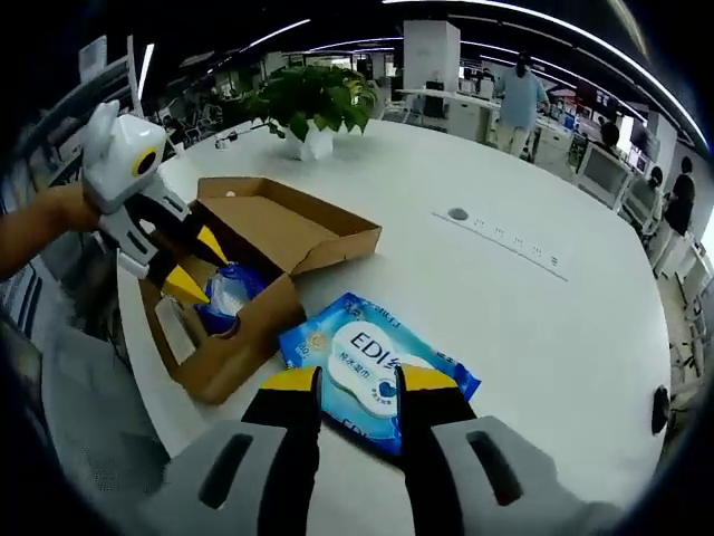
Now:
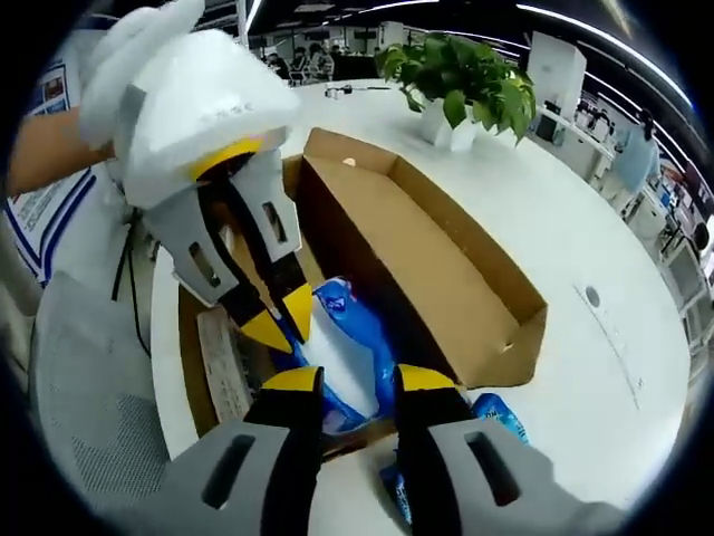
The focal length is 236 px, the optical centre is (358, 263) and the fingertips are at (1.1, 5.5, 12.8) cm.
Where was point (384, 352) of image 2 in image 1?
[256, 285]
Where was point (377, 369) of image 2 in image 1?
[254, 294]
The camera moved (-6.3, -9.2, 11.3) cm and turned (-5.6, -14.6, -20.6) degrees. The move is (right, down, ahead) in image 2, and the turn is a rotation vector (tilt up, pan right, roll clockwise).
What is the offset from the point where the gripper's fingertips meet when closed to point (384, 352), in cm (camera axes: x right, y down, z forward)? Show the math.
Match in image 1: (256, 285)
Lens distortion: small
Corrected for the turn = (256, 285) rotated by (5.6, 14.6, 20.6) degrees = (323, 237)
Shift in y = 237 − 352 = -115 px
Pixels from centre = 237 − 263 = -26 px
Depth = (focal length × move down − pixels from centre × move ahead) ÷ shift = (236 × (-9.2) − (-26) × 11.3) ÷ (-115) = (-2171.2 − (-293.8)) ÷ (-115) = -1877.4 ÷ (-115) = 16.3 cm
Right of the camera ≈ 1.9 cm
Down from the camera ≈ 6.5 cm
Offset = (right, down, depth) − fingertips = (1.9, 6.5, 16.3) − (1.1, 5.5, 12.8) = (0.8, 1.0, 3.5) cm
Between the fingers? no
